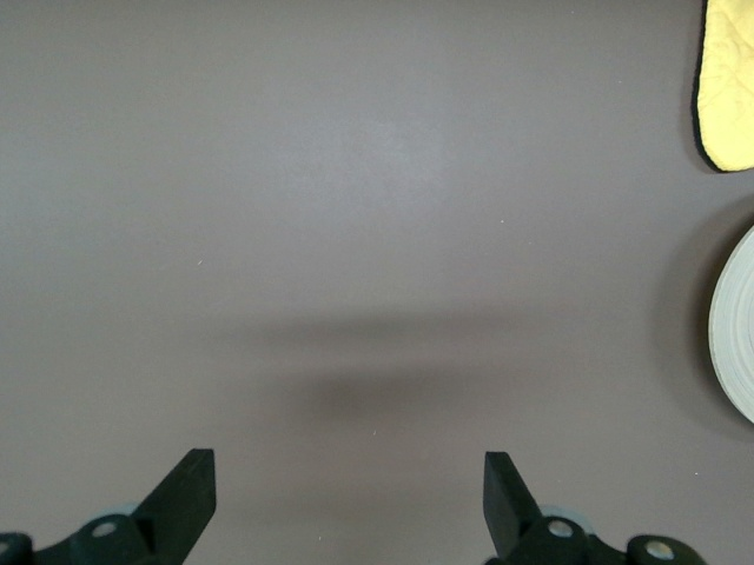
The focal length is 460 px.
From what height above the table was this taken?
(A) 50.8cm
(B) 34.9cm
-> A
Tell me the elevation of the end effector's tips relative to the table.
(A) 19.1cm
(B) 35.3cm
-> B
